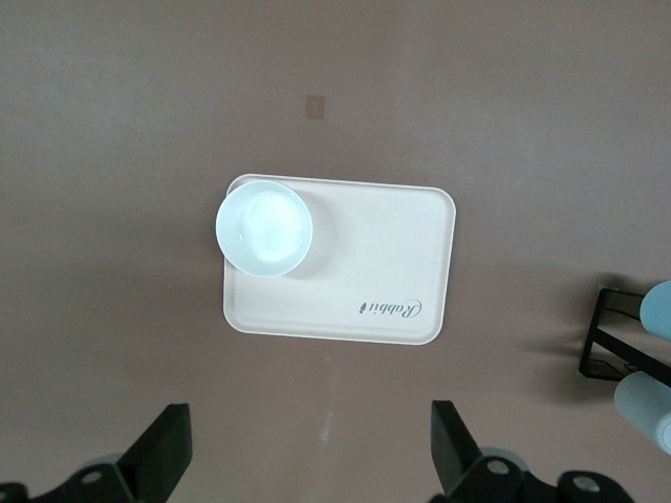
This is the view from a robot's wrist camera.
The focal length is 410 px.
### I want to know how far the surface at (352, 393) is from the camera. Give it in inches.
I'd estimate 23.6 in.

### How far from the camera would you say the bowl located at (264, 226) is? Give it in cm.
Somewhere near 54.1 cm.

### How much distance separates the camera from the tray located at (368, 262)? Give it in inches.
Roughly 22.1 in.

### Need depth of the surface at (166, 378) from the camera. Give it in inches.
23.5 in or so.

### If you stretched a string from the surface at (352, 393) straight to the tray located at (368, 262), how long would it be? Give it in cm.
I'd say 19.9 cm.

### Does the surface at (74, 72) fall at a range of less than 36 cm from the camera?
no

